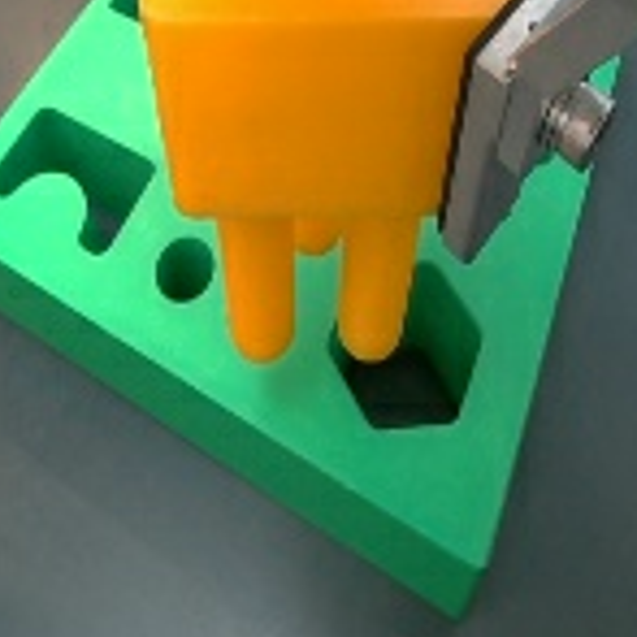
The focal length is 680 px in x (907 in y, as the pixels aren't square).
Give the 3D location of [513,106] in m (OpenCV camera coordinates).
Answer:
(0.032, -0.026, 0.108)

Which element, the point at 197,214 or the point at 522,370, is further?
the point at 522,370

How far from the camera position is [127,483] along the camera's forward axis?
0.27 meters

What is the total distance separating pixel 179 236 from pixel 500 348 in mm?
121

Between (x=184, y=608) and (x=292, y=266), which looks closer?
(x=292, y=266)

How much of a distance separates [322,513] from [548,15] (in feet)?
0.56

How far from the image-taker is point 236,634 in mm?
251

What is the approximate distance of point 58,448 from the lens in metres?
0.28

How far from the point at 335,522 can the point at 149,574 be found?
0.07m

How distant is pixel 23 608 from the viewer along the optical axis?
256mm

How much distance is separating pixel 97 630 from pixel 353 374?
121 millimetres

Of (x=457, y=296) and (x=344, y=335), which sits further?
(x=457, y=296)

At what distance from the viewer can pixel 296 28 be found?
0.11 meters

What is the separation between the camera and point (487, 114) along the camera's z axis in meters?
0.11

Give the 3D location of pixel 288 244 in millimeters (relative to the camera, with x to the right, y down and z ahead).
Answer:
(-8, -14, 172)

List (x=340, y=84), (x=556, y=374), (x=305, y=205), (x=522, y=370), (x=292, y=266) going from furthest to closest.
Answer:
1. (x=556, y=374)
2. (x=522, y=370)
3. (x=292, y=266)
4. (x=305, y=205)
5. (x=340, y=84)

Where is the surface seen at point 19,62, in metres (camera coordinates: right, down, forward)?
(-0.167, -0.107, 0.366)

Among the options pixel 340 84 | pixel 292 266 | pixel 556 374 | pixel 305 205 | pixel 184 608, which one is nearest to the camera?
pixel 340 84

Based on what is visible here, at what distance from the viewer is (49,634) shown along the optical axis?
0.828 ft

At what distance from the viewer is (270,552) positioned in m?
0.26

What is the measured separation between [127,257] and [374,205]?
0.14 metres

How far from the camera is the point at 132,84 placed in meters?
0.29
